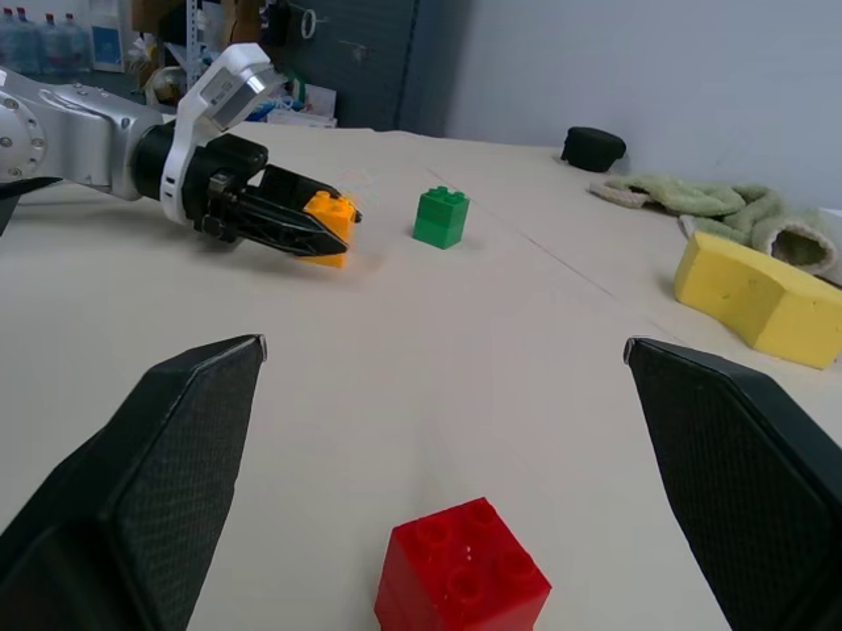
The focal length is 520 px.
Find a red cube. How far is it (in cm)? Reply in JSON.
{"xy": [457, 571], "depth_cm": 12.6}
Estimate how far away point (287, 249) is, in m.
0.312
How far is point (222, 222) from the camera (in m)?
0.307
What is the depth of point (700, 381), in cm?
7.7
